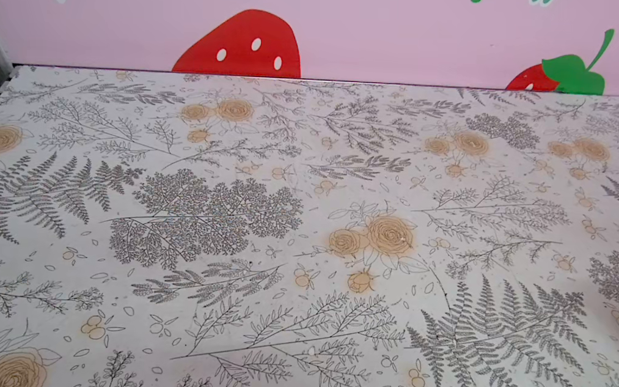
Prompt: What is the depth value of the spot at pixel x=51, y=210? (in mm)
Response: 354 millimetres.

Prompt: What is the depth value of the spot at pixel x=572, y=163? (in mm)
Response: 438 millimetres.

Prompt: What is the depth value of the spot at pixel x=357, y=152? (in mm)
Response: 430 millimetres.

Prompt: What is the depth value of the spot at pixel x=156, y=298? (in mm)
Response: 299 millimetres.

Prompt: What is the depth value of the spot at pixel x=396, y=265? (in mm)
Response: 329 millimetres.

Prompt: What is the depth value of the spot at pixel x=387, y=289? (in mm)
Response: 311 millimetres.

